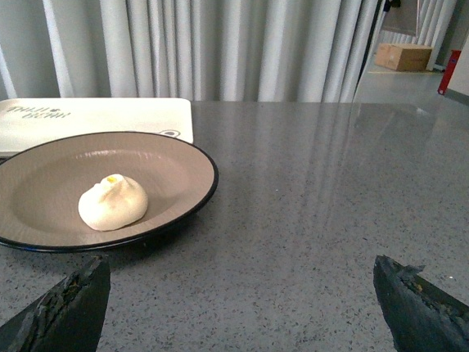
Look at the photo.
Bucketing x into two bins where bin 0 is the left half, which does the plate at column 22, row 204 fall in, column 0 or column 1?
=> Column 0.
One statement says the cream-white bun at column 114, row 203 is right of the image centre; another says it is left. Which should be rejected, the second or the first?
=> The first.
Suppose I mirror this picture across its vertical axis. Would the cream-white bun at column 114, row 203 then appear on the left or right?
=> Right.
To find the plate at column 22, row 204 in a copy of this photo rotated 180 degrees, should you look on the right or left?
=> Right.
